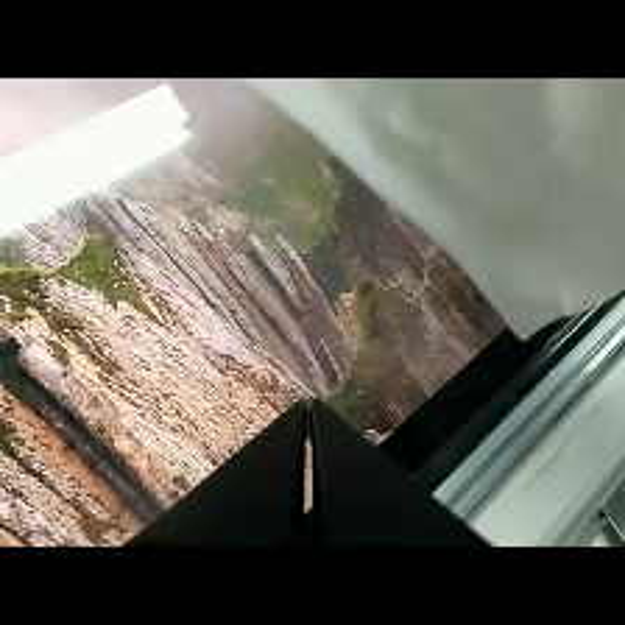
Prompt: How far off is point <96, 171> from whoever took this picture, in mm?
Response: Depth: 529 mm.

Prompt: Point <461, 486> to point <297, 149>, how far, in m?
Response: My estimate is 0.334 m.

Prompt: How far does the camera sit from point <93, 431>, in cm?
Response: I'd say 48.6 cm.

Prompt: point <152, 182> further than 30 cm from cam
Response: yes

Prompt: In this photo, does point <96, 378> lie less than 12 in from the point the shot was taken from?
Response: no

